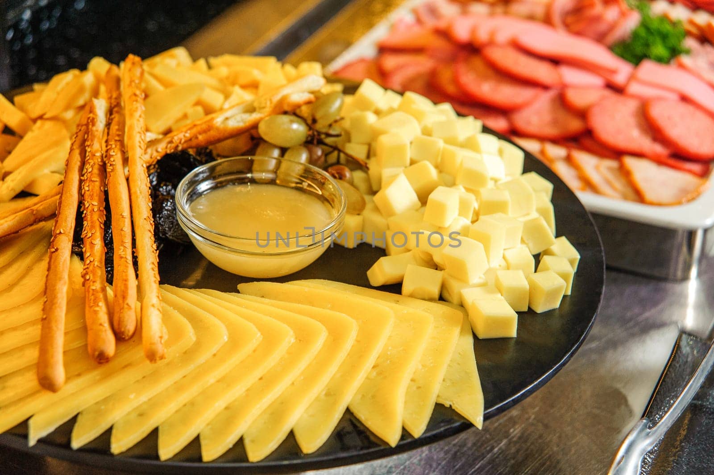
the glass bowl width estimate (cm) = 9
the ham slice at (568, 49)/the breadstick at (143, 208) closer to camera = breadstick
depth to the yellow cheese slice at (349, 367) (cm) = 47
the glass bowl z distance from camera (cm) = 52
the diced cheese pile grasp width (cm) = 11
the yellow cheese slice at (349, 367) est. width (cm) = 7
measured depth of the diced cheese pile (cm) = 54
